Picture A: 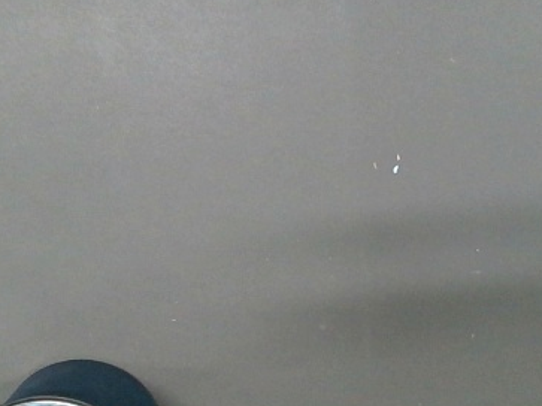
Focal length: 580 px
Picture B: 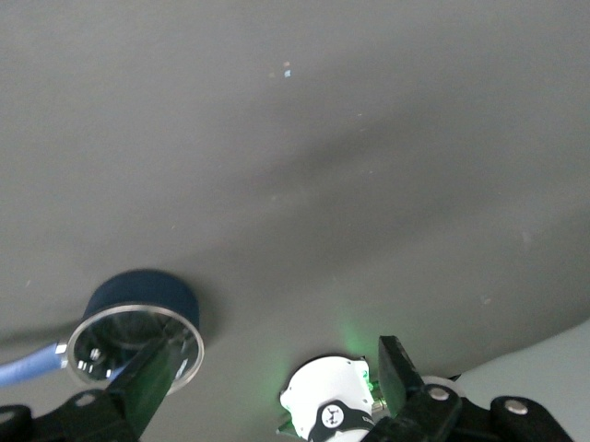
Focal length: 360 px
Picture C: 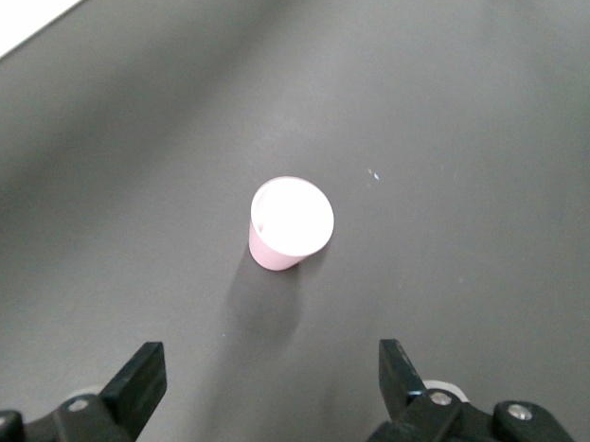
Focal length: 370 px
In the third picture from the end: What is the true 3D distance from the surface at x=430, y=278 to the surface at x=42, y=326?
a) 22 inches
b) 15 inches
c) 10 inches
b)

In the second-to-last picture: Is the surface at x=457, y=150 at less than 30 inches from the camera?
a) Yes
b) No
a)

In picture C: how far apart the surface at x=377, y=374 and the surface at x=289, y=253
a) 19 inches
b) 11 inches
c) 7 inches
c)

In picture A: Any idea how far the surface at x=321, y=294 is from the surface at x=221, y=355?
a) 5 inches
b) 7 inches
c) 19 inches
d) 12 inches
a)

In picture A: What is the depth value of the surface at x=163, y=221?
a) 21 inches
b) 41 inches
a)

